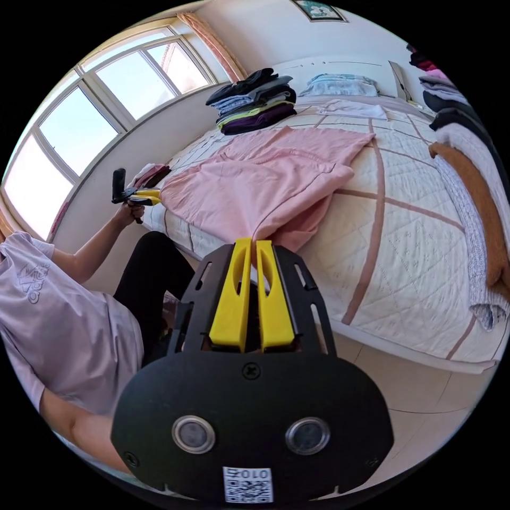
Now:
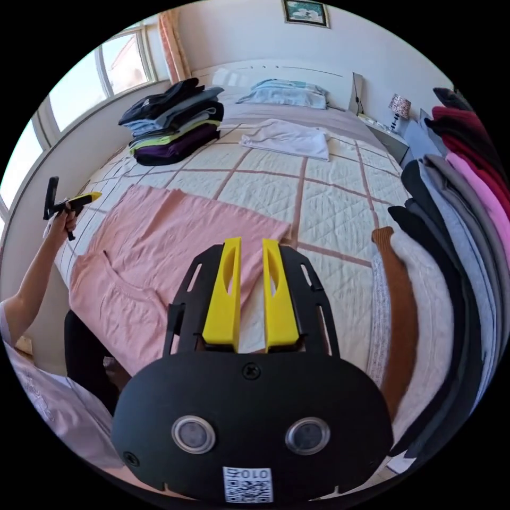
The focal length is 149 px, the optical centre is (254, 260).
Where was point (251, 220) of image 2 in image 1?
[342, 138]
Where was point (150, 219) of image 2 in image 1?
[255, 148]
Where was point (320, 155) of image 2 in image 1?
[381, 117]
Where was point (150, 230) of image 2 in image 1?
[258, 150]
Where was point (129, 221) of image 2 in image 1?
[233, 154]
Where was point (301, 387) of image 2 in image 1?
on the gripper
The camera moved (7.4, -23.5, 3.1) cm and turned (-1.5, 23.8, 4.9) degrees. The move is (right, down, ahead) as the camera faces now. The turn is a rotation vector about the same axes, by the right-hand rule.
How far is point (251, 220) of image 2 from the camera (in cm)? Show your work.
Same point in image 1: (342, 138)
Lens distortion: too large to triangulate
Estimated depth ~ 26.6 cm
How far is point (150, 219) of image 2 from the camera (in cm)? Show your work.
Same point in image 1: (255, 148)
Lens distortion: too large to triangulate
Estimated depth ~ 29.1 cm
